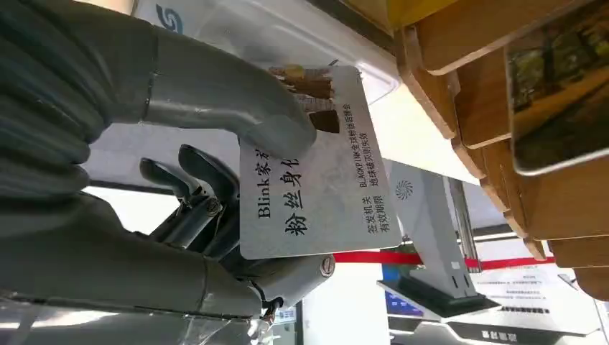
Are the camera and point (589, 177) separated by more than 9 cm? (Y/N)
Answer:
Y.
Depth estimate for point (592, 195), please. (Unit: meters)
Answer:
Estimated at 0.130 m.
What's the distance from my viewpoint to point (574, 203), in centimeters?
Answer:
Estimated at 13.4 cm.
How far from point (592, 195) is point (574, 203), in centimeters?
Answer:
Roughly 0.7 cm.
